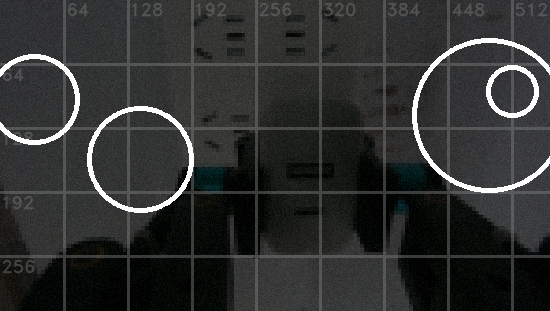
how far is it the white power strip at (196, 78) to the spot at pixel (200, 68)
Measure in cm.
Around 0.5 centimeters.
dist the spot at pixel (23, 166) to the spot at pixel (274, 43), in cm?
Around 17.5 centimeters.
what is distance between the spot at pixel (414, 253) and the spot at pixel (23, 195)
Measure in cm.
Around 22.7 centimeters.
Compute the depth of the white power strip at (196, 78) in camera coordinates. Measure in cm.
Around 12.6 centimeters.
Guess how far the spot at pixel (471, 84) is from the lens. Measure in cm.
Around 15.1 centimeters.
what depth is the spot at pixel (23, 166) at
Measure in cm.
Around 17.5 centimeters.
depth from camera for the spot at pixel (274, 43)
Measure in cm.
Around 11.9 centimeters.
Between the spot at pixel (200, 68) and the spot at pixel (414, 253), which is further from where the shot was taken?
The spot at pixel (200, 68).
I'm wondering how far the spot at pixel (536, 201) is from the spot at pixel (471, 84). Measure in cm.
Around 9.1 centimeters.
